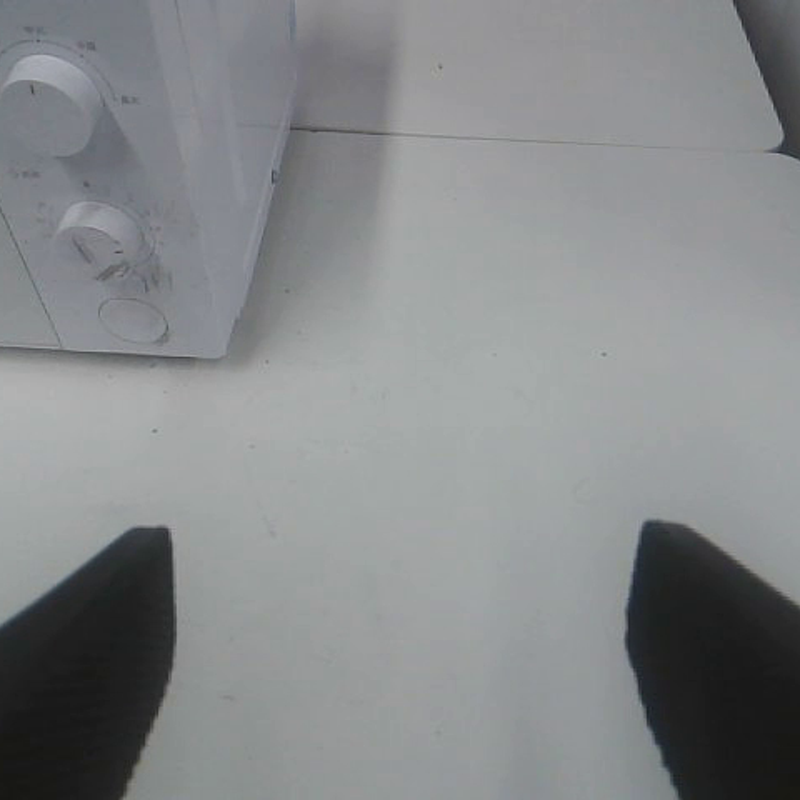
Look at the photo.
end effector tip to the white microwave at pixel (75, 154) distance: 313 mm
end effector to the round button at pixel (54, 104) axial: 248 mm
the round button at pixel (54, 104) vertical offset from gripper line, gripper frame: up by 51 mm
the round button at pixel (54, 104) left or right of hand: left
